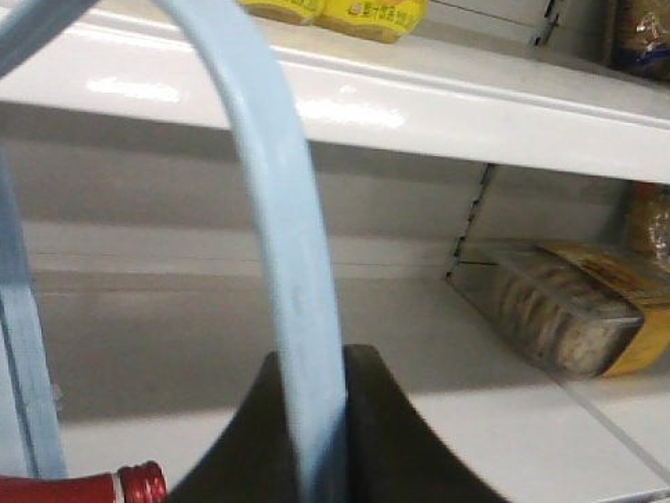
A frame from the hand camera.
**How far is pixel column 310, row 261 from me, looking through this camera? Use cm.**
It's roughly 8.3 centimetres from the lens.

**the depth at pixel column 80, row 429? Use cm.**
I'd say 47.0 centimetres.

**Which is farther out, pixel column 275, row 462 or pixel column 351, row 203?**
Probably pixel column 351, row 203.

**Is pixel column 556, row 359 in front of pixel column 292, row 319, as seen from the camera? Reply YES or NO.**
NO

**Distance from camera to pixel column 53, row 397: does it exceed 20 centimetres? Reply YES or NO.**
YES

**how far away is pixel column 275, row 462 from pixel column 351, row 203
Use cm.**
64.9 centimetres or so.

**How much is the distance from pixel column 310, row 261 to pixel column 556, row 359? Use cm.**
Estimated: 68.3 centimetres.

